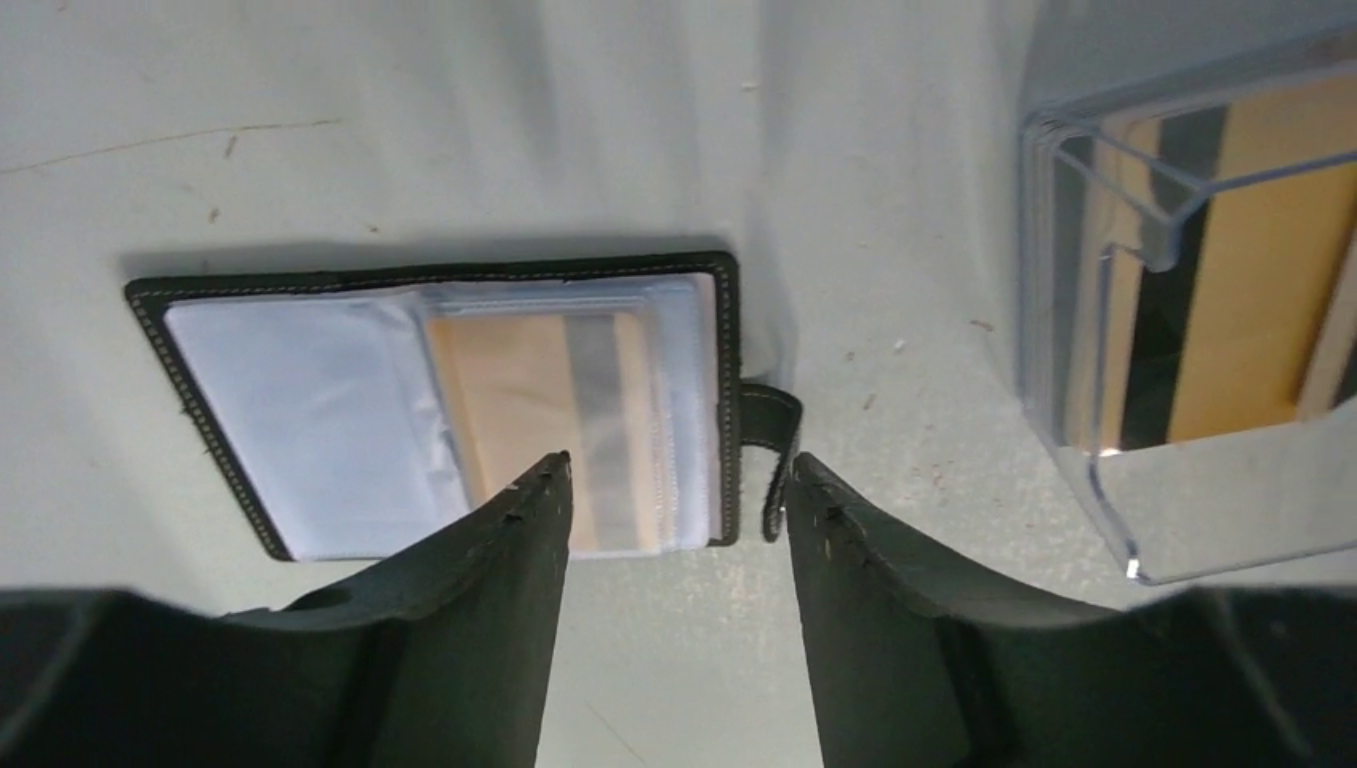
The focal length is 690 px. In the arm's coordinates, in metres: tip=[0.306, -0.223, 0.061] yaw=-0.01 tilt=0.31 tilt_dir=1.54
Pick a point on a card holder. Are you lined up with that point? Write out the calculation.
Card holder: at (605, 327)
Going straight down, the gripper lands at: (676, 373)
Offset right in the image: about -0.017 m
Offset up in the image: about 0.015 m
Image right, in the arm's axes = (cos(yaw), sin(yaw)) = (cos(-0.01), sin(-0.01)) = (1.000, -0.010)
Image up, in the arm's axes = (-sin(yaw), cos(yaw)) = (0.010, 1.000)
Move = offset right * image right + offset up * image up = -0.017 * (1.000, -0.010) + 0.015 * (0.010, 1.000) = (-0.017, 0.015) m
New position = tip + move = (0.306, -0.223) + (-0.017, 0.015) = (0.289, -0.208) m
Length of the move = sqrt((-0.017)^2 + 0.015^2) = 0.023 m
Lined up (within 0.02 m)? 0.023 >= 0.02, so no
